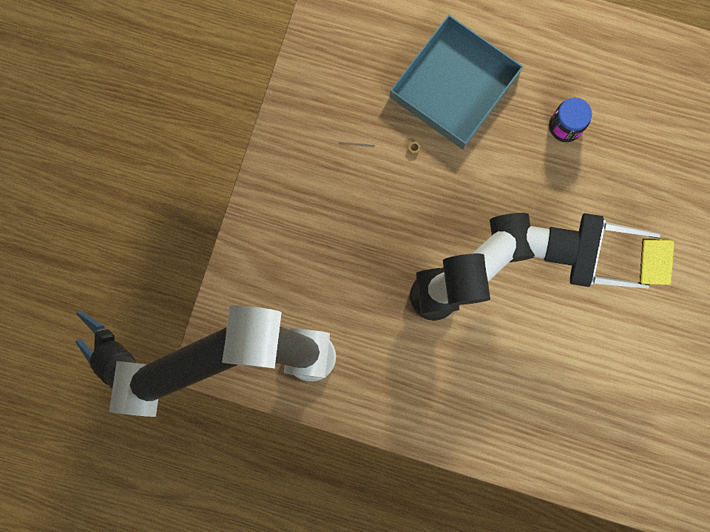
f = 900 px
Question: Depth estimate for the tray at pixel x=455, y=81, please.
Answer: 2.06 m

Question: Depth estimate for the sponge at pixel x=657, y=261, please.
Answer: 1.79 m

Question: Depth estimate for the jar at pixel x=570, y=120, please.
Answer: 1.95 m

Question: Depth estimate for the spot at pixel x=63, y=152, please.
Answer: 2.93 m

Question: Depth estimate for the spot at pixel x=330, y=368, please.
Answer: 1.94 m

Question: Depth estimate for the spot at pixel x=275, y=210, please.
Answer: 2.02 m

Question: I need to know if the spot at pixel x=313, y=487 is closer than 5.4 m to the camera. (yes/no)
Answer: yes

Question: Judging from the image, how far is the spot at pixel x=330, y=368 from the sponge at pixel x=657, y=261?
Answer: 0.71 m

